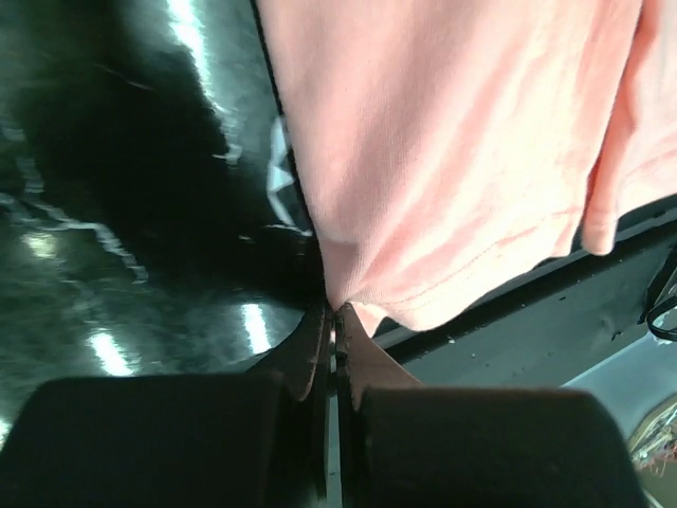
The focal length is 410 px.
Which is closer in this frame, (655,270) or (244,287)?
(244,287)

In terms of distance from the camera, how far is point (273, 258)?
130 millimetres

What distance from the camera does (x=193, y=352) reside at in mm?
134

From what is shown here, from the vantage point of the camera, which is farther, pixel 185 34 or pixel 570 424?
pixel 185 34

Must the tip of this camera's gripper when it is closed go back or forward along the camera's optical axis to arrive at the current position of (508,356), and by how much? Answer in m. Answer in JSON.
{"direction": "forward", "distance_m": 0.100}

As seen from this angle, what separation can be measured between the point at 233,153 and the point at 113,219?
0.033 metres

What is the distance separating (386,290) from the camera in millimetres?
144

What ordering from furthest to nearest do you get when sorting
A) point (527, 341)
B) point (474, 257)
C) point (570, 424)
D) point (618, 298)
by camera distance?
point (618, 298) → point (527, 341) → point (474, 257) → point (570, 424)

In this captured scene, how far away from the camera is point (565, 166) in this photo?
6.62 inches

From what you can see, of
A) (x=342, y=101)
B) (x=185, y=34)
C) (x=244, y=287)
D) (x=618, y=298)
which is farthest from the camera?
(x=618, y=298)

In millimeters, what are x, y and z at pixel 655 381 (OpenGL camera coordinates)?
(378, -148, -489)

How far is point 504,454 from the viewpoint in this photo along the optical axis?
0.031m

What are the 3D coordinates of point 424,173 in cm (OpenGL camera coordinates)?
(2.6, 2.6, -12.7)

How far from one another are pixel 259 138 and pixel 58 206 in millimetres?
49

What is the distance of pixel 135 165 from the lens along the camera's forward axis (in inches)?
3.78

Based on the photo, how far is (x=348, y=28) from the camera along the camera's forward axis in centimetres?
9.9

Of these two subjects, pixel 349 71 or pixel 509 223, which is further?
pixel 509 223

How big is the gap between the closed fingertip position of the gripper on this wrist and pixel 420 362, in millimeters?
77

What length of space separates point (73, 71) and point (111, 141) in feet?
0.049

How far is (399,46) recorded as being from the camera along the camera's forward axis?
0.355ft

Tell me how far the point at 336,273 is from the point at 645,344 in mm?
389

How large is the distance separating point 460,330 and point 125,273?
16.1cm

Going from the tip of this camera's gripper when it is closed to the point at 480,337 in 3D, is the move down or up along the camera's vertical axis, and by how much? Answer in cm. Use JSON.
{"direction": "down", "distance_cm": 2.3}

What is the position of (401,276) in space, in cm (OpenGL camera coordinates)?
(2.1, -0.7, -14.5)

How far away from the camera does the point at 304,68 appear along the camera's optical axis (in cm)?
10.0

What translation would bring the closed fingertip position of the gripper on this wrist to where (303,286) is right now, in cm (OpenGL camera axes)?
(-1.1, 1.0, 0.7)

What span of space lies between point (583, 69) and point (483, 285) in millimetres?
88
